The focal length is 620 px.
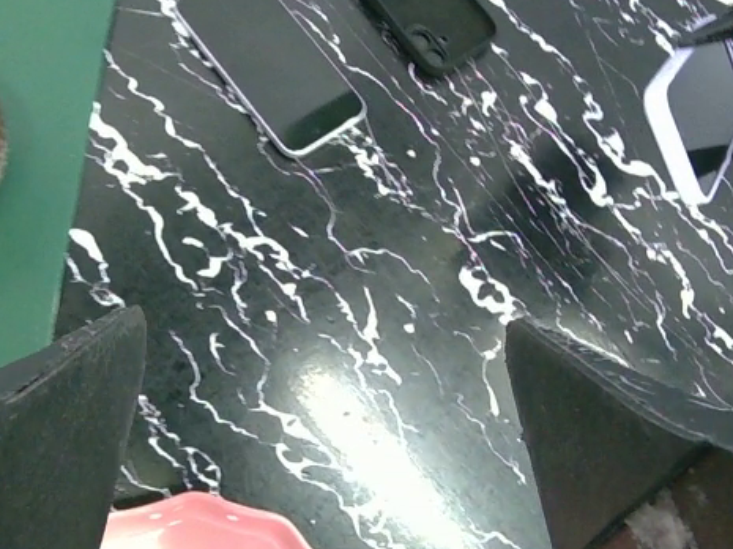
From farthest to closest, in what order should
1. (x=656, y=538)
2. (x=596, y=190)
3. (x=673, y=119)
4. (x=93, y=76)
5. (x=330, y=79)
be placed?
(x=596, y=190), (x=330, y=79), (x=93, y=76), (x=673, y=119), (x=656, y=538)

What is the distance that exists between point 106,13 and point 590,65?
37.5 centimetres

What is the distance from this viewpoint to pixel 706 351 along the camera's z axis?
18.16 inches

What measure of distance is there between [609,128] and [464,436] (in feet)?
0.89

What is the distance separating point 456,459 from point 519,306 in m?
0.11

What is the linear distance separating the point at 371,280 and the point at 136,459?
179 mm

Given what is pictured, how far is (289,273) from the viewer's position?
0.40m

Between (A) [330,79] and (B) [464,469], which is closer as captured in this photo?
(B) [464,469]

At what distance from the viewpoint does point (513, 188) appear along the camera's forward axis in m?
0.45

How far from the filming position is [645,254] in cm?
46.9

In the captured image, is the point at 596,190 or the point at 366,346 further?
the point at 596,190

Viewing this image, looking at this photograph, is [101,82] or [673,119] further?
[101,82]

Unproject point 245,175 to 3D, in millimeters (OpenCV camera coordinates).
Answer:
(-81, -66, 404)

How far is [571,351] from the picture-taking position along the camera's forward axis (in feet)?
0.38

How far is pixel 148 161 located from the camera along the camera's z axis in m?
0.39

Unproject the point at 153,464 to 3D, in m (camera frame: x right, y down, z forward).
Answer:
(-0.121, 0.108, 0.347)

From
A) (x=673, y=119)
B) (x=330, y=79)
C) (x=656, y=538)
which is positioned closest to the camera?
(x=656, y=538)

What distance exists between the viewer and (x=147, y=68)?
0.41 m

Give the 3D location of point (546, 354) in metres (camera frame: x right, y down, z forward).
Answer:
(0.036, 0.016, 0.125)

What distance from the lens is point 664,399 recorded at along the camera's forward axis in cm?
9.5

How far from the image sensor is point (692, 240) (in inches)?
19.05

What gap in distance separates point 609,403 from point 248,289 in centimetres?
31.0

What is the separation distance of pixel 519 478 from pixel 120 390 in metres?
0.33
